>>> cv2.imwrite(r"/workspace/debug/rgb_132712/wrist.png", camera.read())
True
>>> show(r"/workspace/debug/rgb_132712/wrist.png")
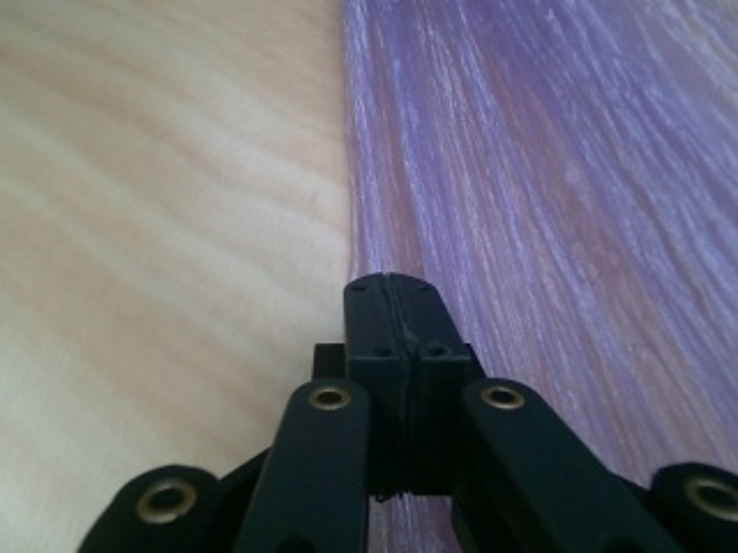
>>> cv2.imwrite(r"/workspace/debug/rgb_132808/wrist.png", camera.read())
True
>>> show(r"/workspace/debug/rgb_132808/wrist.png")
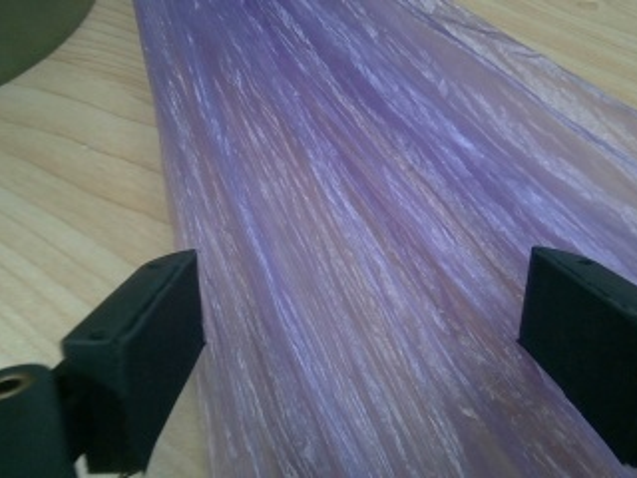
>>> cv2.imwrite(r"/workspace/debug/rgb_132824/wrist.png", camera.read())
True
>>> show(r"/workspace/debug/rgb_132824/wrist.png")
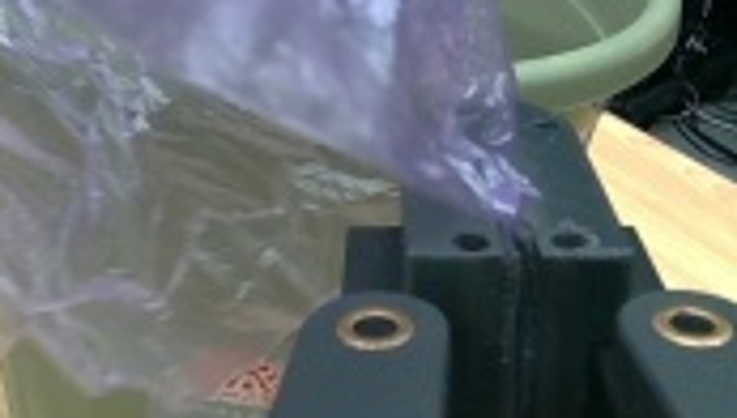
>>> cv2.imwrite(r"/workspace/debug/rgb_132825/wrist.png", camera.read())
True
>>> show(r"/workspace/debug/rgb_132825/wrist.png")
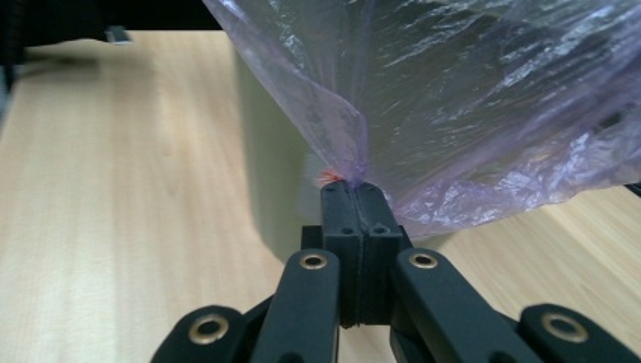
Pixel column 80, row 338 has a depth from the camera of 18.1 cm.
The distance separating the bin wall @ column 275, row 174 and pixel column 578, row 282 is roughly 26.7 cm.
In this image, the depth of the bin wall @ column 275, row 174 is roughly 18.3 cm.
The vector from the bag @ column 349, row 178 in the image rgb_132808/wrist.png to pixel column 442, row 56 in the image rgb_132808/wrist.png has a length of 7.3 cm.
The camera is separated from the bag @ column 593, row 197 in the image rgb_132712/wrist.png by 13.8 cm.
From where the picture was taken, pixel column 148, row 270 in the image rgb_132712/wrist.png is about 11.4 cm away.
